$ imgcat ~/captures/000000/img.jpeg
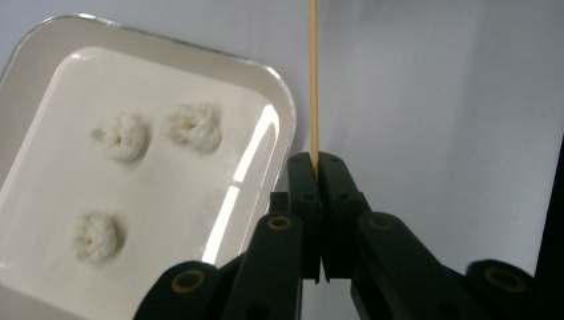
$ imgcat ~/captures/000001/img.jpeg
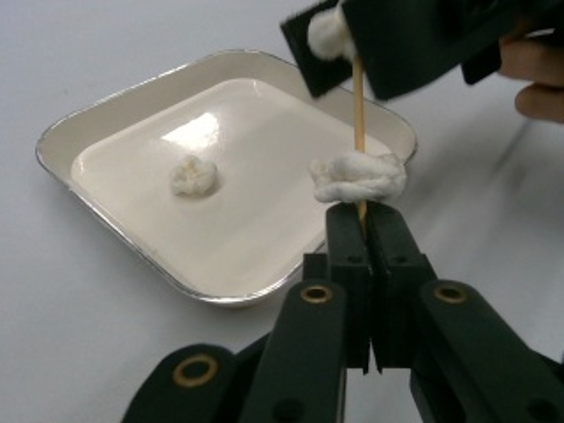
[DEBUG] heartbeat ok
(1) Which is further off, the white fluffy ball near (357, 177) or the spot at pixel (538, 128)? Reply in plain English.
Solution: The spot at pixel (538, 128) lies farther out.
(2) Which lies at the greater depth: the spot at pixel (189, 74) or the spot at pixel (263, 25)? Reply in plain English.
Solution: The spot at pixel (263, 25).
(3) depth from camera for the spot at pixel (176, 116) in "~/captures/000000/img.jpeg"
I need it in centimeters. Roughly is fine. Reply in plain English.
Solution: The depth is 14 cm.
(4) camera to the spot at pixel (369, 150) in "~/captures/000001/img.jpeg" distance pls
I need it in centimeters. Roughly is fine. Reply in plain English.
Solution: The spot at pixel (369, 150) in "~/captures/000001/img.jpeg" sits about 22 cm away.
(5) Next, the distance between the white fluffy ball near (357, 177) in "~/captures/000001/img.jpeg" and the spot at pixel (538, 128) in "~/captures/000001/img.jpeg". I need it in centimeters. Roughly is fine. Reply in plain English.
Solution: Straight line: 22 cm.
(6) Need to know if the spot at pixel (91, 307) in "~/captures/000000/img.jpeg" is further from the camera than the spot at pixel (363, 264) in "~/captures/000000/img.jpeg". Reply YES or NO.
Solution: YES
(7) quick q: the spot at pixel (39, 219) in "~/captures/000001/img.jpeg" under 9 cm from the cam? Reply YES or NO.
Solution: NO
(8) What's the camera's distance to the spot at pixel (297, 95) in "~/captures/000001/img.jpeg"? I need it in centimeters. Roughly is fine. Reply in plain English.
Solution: That's 25 cm.
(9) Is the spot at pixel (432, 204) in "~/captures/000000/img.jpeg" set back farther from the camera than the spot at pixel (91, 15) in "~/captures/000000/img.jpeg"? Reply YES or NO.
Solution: NO
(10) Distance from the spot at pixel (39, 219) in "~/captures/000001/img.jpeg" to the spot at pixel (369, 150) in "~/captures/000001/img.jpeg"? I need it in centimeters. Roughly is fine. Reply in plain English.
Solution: roughly 17 cm
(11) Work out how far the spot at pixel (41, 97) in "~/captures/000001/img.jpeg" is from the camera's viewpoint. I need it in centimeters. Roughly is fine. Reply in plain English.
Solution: It's about 25 cm away.
